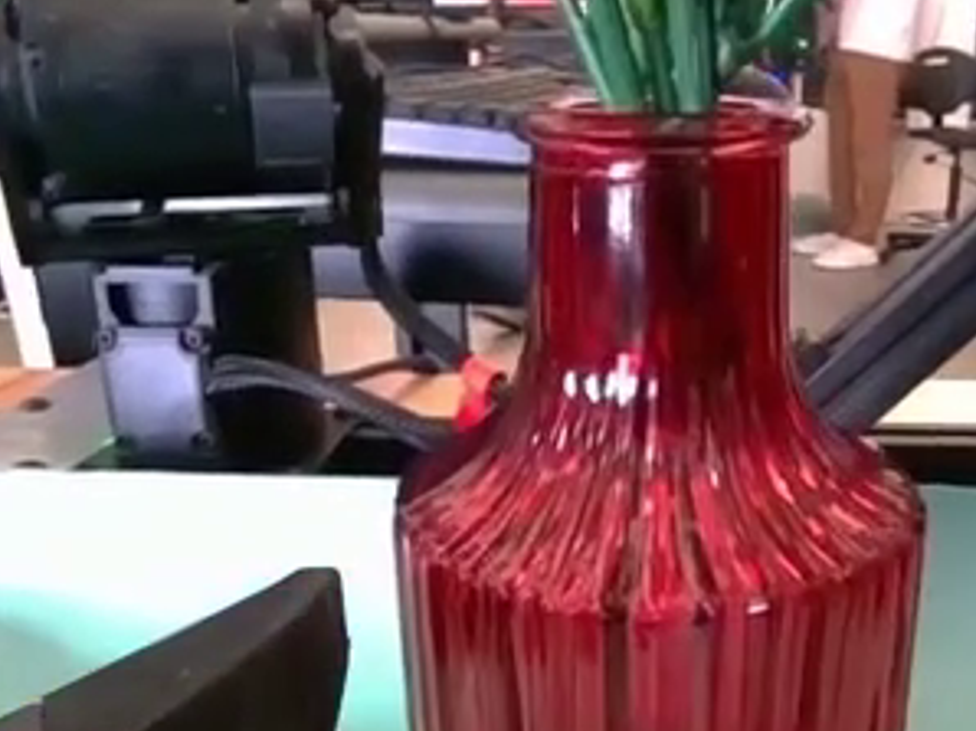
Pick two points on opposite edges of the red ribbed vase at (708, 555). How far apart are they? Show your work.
Physical size ≈ 5.4 cm
Endpoints: (397, 555), (921, 555)
Apparent size = 921 − 397 = 524 px
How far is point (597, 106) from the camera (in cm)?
10.2
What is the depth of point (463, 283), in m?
0.498
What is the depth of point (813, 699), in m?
0.102
